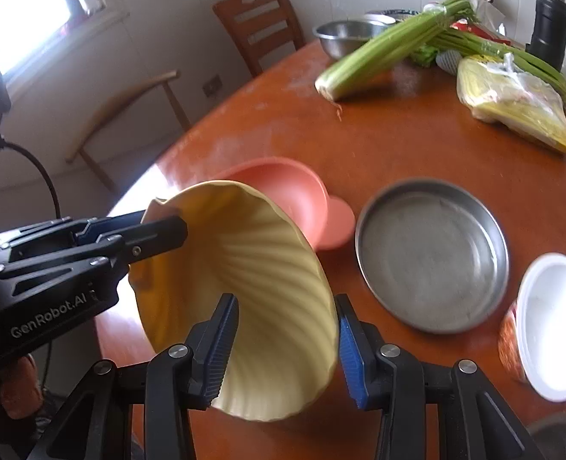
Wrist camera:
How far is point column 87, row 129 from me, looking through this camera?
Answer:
about 66 centimeters
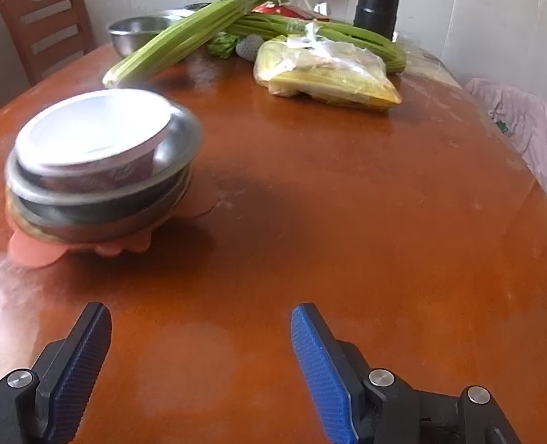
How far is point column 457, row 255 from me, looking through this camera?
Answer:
about 29 centimeters
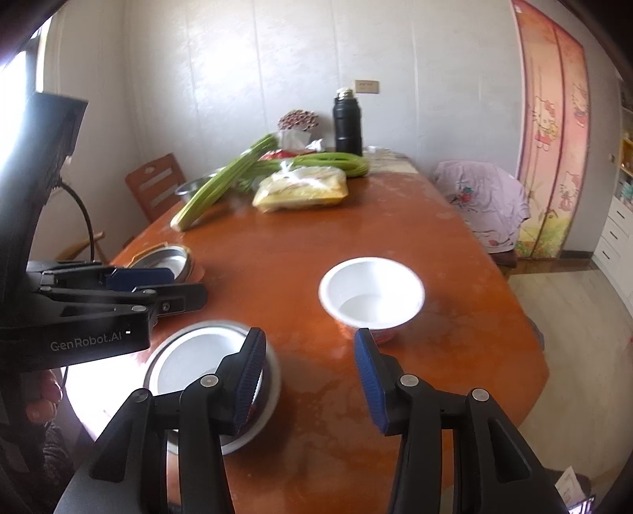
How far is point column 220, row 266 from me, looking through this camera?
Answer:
about 40 centimeters
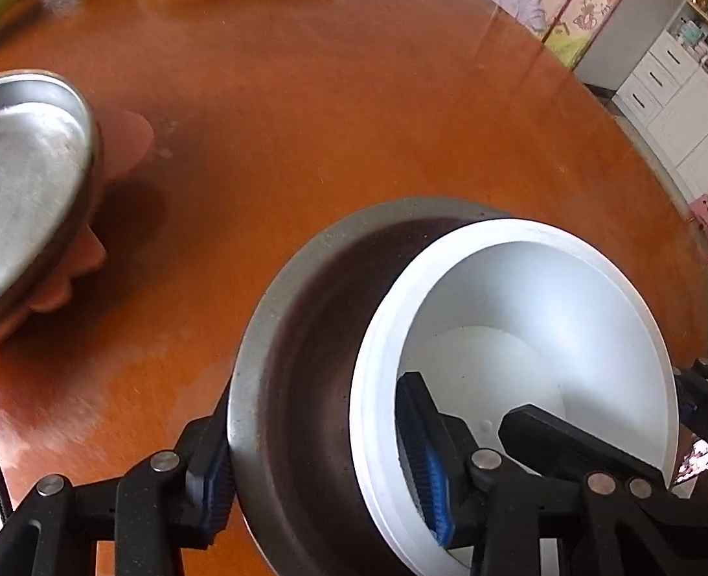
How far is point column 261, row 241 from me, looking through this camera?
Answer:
about 17 centimeters
